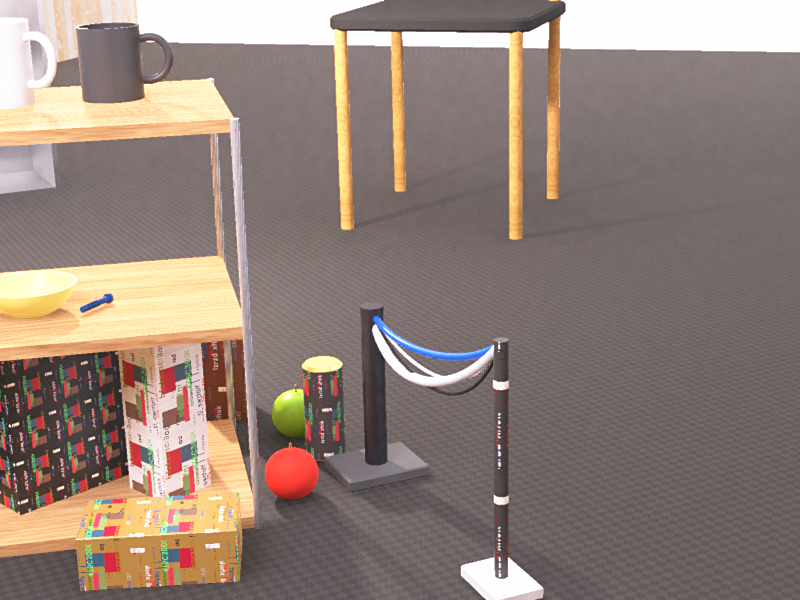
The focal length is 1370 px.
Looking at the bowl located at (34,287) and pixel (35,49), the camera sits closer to the bowl located at (34,287).
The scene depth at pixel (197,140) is 4.1 metres.
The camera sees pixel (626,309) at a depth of 2.4 metres.
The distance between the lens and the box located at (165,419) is 1.6 metres.
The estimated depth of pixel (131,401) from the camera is 1.7 metres.
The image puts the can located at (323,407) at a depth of 1.8 metres.
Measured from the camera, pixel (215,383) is 1.9 metres away.
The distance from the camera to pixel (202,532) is 1.5 metres.
